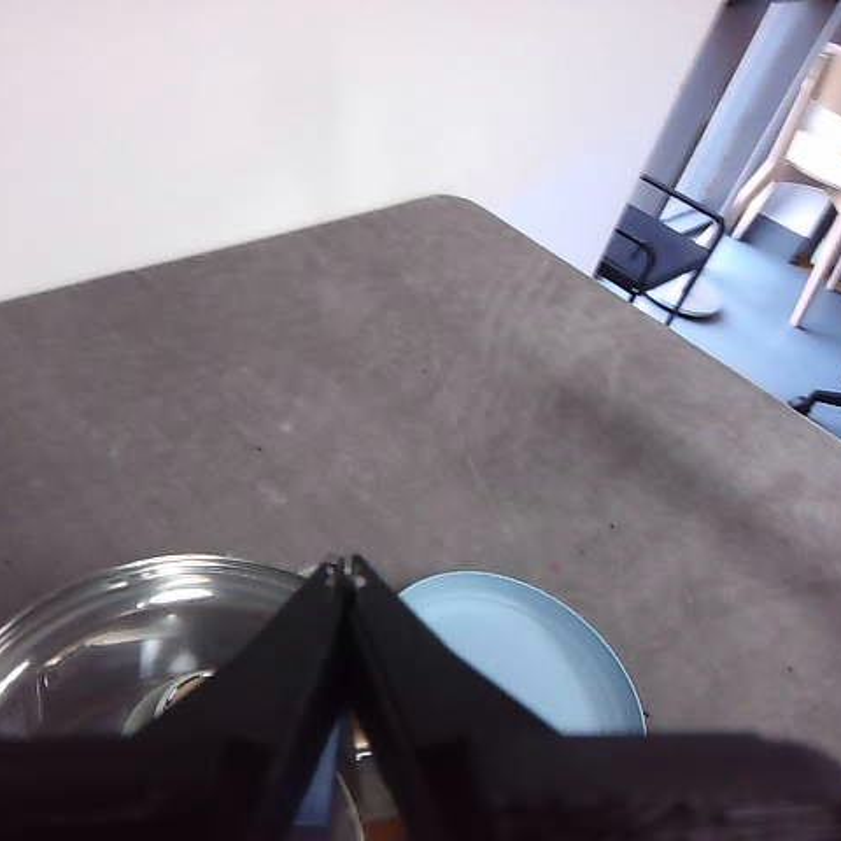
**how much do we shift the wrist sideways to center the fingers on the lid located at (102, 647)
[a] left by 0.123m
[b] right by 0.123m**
a

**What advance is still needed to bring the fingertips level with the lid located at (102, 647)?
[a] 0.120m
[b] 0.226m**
b

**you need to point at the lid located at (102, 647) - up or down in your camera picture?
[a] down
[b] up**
a

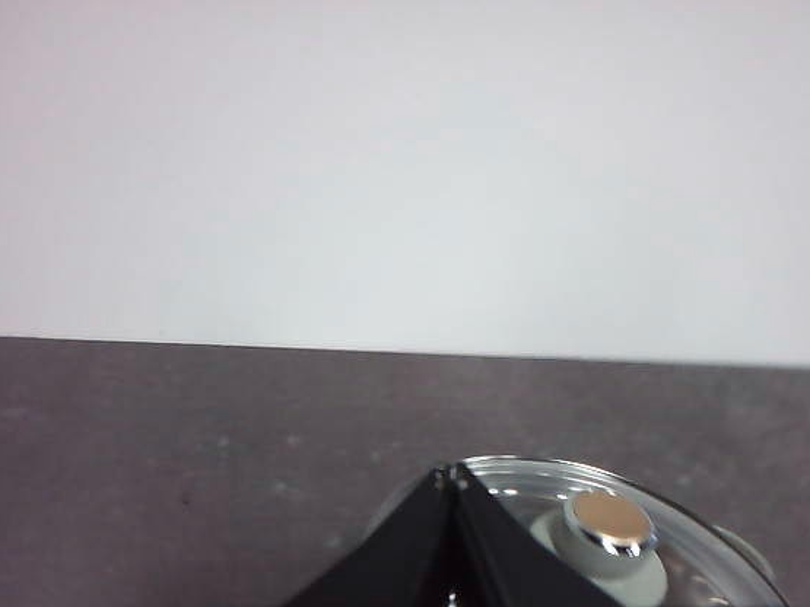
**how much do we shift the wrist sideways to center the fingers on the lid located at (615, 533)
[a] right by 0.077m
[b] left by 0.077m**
a

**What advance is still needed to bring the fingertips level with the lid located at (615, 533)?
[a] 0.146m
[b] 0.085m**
a

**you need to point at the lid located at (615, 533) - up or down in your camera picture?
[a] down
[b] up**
a

